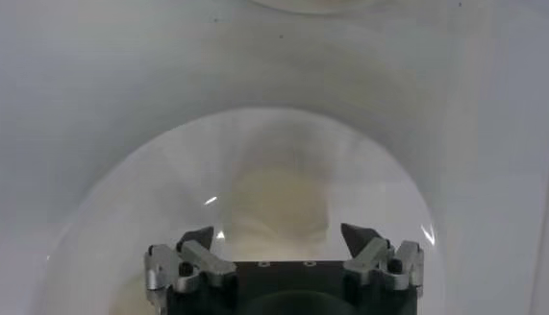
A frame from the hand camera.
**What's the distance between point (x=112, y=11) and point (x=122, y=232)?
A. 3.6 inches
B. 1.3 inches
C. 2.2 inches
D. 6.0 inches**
D

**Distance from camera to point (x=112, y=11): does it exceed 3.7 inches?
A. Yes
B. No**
A

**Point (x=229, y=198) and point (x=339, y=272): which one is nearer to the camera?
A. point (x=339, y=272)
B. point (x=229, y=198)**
A

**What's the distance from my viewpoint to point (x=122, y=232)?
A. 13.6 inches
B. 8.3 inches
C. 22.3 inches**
B

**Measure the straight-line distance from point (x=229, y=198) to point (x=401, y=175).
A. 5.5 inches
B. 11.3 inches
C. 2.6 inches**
A

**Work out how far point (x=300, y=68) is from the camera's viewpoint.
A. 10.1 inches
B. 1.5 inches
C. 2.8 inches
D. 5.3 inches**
A

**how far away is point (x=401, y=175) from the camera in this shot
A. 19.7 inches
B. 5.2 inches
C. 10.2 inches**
C

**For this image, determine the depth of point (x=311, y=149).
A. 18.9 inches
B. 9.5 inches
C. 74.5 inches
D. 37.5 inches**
B

